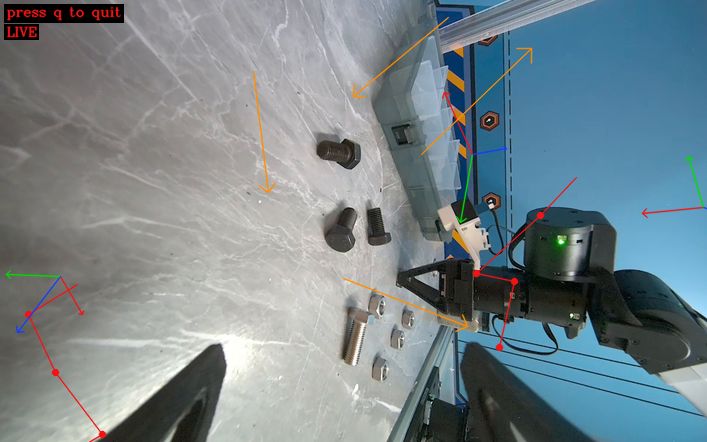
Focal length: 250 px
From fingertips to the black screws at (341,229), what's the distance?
Roughly 13.4 centimetres

